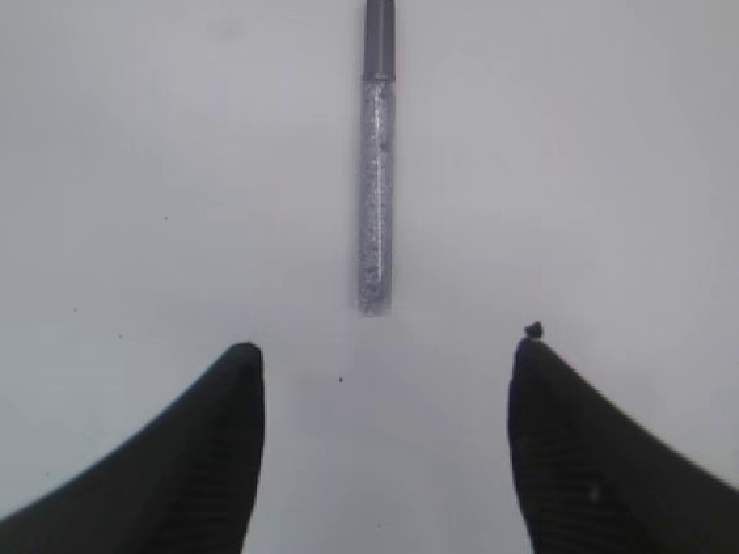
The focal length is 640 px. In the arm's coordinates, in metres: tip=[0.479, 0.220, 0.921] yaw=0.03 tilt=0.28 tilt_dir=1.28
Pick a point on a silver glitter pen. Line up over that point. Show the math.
Silver glitter pen: pixel (379, 53)
Spot straight below the gripper: (349, 264)
Offset right in the picture ≈ 0.011 m
Offset up in the picture ≈ 0.087 m
Picture right, in the arm's axes = (cos(yaw), sin(yaw)) = (cos(0.03), sin(0.03)) = (1.000, 0.030)
Picture up, in the arm's axes = (-sin(yaw), cos(yaw)) = (-0.030, 1.000)
Move = offset right × picture right + offset up × picture up = 0.011 × (1.000, 0.030) + 0.087 × (-0.030, 1.000) = (0.008, 0.087) m
Target = tip + move = (0.479, 0.220) + (0.008, 0.087) = (0.487, 0.307) m
Distance to move = √(0.008² + 0.087²) = 0.087 m
Lined up to begin with (within 0.02 m)? 0.087 ≥ 0.02, so no
